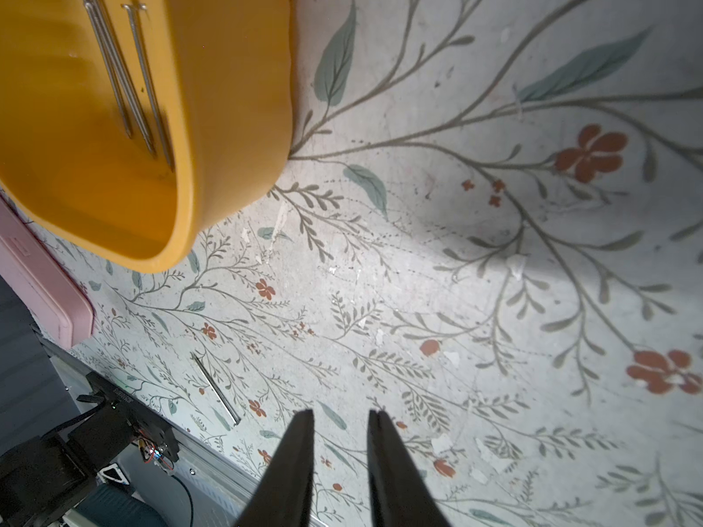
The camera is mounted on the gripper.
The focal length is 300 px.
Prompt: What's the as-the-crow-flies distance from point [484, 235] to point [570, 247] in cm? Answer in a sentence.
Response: distance from point [484, 235] to point [570, 247] is roughly 2.7 cm

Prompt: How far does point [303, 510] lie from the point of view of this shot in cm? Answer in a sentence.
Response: The depth of point [303, 510] is 7.6 cm.

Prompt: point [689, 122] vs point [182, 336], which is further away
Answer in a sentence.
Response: Of point [689, 122] and point [182, 336], the one farther from the camera is point [182, 336].

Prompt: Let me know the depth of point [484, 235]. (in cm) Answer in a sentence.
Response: The distance between the lens and point [484, 235] is 11.3 cm.

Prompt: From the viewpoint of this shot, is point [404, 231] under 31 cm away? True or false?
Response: true

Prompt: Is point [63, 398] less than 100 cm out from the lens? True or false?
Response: true

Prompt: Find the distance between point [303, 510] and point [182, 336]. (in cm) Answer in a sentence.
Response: The actual distance between point [303, 510] and point [182, 336] is close to 23.4 cm.

